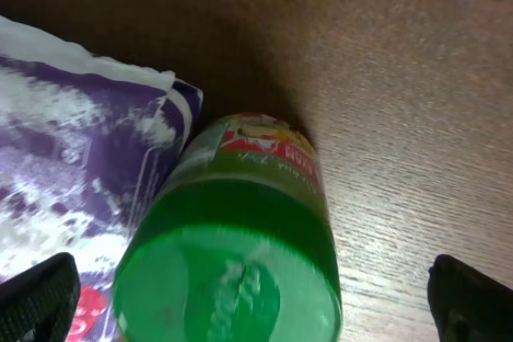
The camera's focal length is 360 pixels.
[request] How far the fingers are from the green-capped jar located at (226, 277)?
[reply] I'd put it at 6 mm.
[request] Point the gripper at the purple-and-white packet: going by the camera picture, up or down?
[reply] Needs to go up.
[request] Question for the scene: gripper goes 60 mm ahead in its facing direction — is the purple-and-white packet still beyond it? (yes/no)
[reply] no
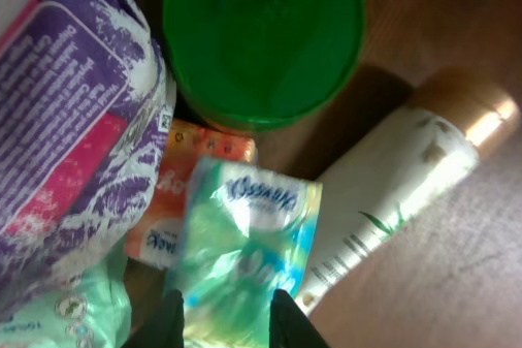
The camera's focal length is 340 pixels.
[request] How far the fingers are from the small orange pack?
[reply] I'd put it at 87 mm.
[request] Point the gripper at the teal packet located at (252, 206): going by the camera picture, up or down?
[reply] Needs to go up.
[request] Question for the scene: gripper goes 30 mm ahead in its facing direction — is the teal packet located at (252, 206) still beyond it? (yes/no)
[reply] yes
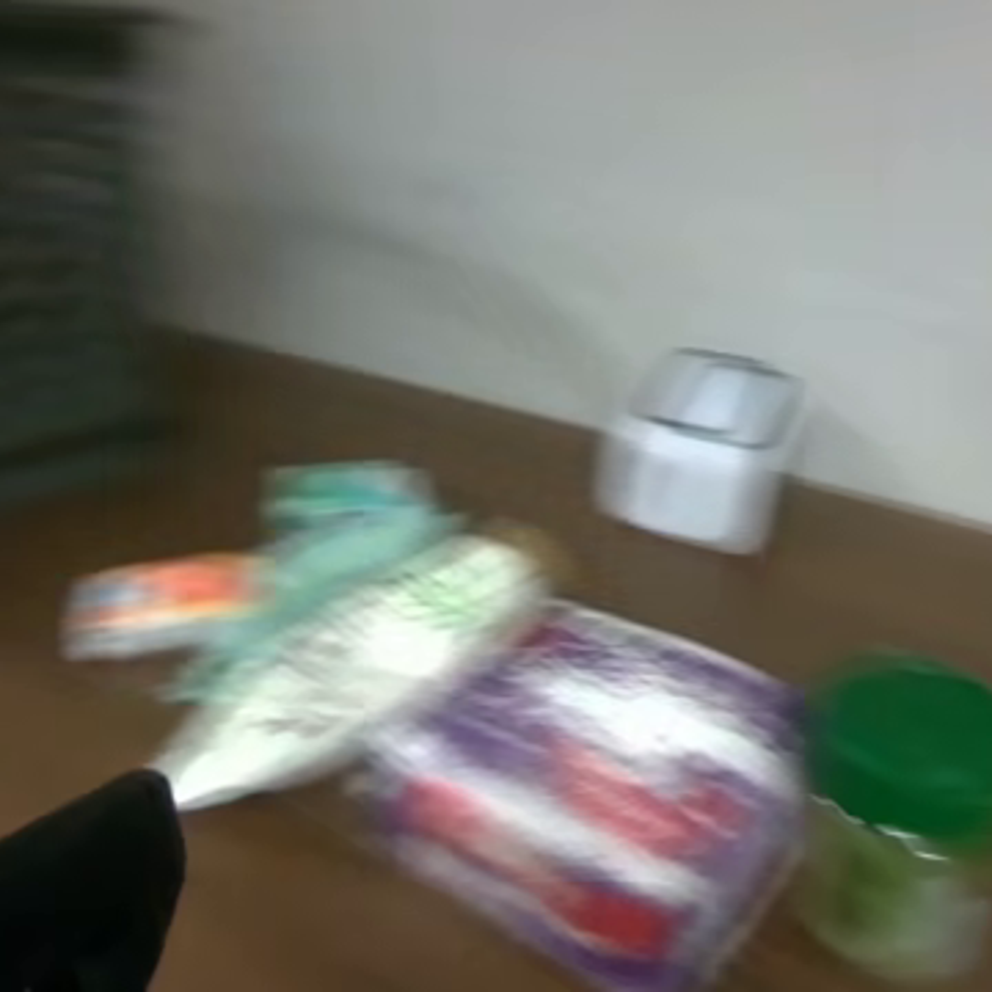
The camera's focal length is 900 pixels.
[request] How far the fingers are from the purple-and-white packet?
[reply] I'd put it at 196 mm.
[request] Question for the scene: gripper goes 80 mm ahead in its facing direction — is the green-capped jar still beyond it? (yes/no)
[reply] yes
